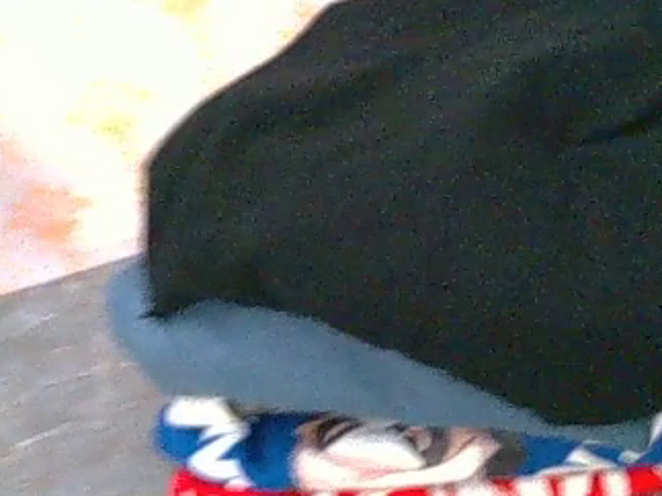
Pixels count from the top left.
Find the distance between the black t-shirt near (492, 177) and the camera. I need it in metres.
0.232 m.
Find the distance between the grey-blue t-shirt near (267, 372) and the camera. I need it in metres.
0.294 m.
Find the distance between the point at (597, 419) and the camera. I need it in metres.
0.229 m.
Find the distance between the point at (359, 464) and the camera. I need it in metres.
0.324 m.
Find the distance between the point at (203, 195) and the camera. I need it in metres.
0.281 m.
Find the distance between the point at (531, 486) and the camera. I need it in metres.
0.322 m.
